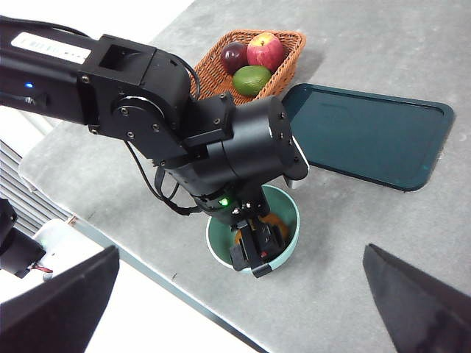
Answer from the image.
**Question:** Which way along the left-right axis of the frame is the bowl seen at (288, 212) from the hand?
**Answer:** Right.

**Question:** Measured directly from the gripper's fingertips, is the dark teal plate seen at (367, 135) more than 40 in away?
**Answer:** No.

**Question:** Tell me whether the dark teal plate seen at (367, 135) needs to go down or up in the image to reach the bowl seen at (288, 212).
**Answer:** Down.

